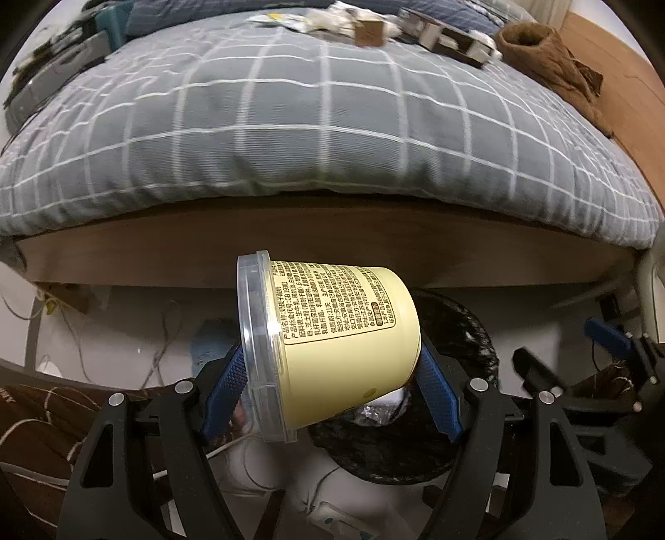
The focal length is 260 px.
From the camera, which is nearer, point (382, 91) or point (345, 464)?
point (382, 91)

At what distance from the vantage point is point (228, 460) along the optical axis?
430 mm

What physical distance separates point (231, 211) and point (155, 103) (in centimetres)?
11.1

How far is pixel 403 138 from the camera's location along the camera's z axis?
0.446 feet

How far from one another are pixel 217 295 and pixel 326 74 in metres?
0.565

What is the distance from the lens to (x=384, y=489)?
416mm

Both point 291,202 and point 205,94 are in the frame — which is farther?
point 291,202

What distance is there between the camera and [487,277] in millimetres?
335

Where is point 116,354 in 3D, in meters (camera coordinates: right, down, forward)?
(-0.584, 0.221, 0.493)

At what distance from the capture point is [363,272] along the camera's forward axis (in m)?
0.109

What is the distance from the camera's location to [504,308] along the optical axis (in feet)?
2.035

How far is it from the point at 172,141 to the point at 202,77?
0.169 ft

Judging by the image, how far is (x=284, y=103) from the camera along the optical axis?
4.93 inches

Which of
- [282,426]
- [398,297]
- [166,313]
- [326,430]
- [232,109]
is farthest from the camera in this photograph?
[166,313]

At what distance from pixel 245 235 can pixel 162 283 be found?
0.196m

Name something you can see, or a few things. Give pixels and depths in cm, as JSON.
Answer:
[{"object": "yellow tub", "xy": [332, 332], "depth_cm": 8.2}]

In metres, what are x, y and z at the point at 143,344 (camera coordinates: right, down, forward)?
(-0.483, 0.183, 0.515)

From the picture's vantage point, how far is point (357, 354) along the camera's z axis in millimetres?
84
